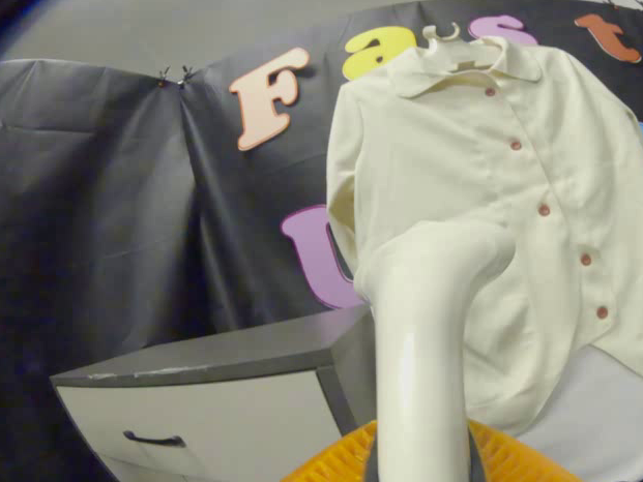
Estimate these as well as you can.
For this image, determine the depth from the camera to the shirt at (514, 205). about 340 mm
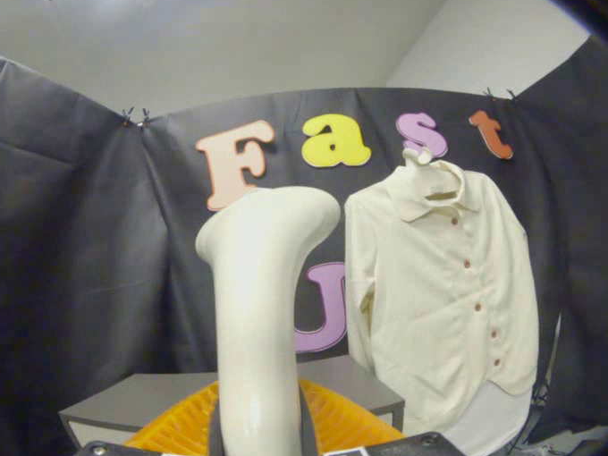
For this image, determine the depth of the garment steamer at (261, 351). about 106 mm
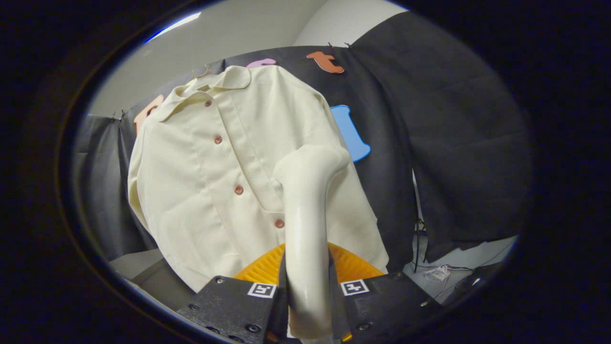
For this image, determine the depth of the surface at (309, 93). about 263 mm
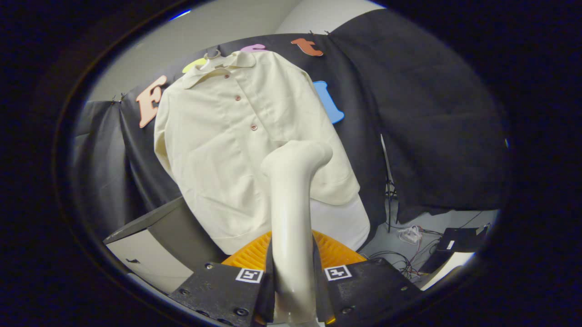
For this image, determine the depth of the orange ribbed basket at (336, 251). about 94 mm
